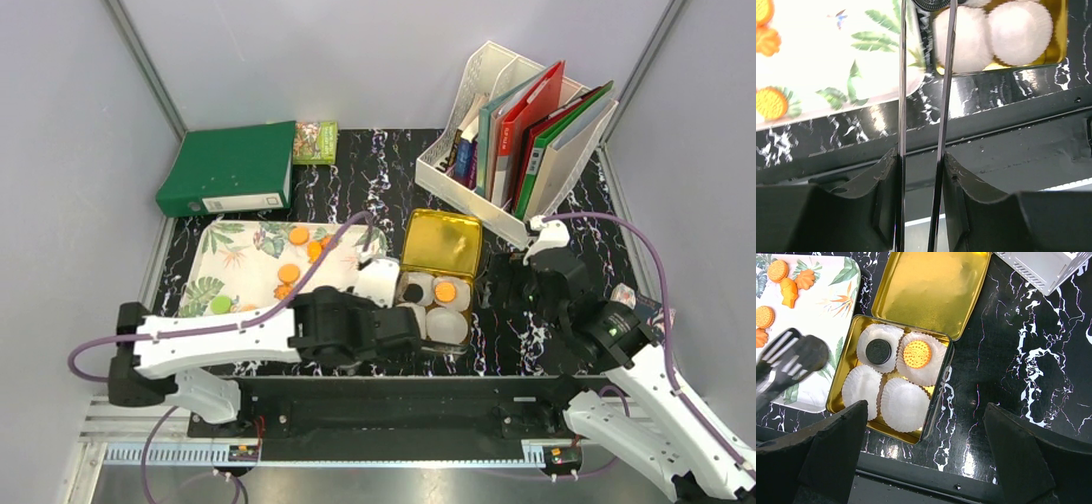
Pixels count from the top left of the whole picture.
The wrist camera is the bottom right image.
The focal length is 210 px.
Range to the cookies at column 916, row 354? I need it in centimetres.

Somewhere near 34.0 centimeters.

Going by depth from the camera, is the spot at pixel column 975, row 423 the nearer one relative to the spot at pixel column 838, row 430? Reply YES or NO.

NO

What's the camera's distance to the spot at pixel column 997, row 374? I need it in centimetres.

32.4 centimeters.

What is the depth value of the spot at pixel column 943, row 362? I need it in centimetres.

Approximately 29.3 centimeters.

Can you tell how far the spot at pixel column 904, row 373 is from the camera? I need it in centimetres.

Looks like 33.3 centimeters.

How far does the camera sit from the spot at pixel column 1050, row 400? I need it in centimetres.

The depth is 30.2 centimeters.

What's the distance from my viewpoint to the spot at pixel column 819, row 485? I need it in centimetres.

Its depth is about 8.5 centimeters.

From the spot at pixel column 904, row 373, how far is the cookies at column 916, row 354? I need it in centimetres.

Around 3.8 centimeters, point to point.

